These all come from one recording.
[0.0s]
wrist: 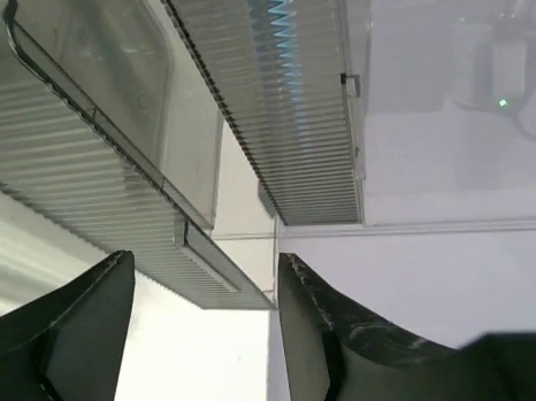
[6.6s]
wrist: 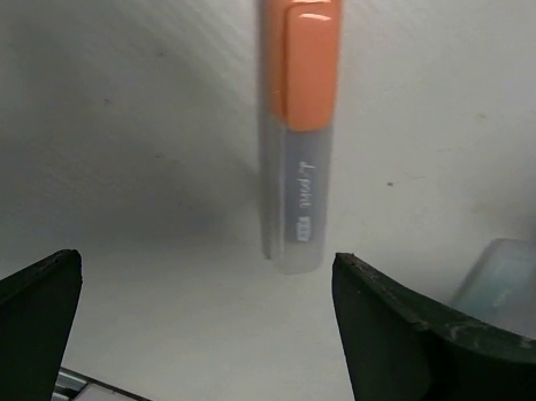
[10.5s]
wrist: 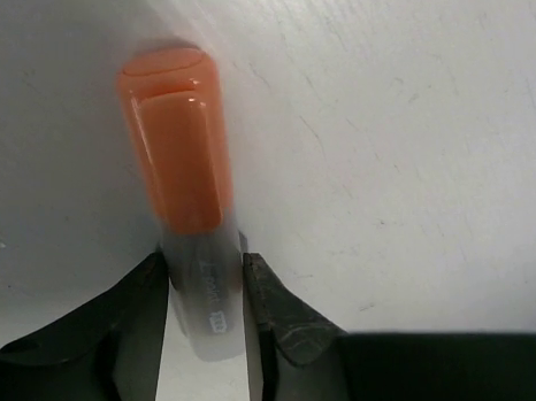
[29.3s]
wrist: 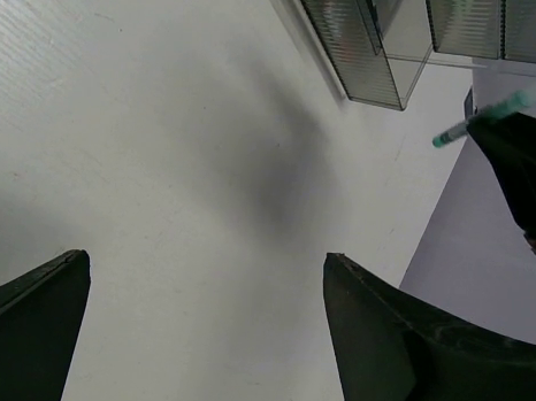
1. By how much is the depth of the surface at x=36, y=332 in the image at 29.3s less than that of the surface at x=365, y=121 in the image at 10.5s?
3.0 centimetres
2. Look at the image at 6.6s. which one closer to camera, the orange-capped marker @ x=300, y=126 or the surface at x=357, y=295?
The surface at x=357, y=295
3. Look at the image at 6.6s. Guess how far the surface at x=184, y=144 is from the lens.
17.0 centimetres
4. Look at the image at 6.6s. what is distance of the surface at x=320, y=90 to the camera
15.2 centimetres
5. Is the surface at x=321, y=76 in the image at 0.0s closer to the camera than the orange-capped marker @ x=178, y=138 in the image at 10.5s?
No
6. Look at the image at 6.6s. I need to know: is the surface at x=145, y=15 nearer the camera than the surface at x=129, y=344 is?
Yes
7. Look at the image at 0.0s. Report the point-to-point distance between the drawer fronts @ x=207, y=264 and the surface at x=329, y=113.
7.7 centimetres
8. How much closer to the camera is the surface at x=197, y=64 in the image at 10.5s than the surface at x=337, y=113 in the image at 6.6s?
7.7 centimetres
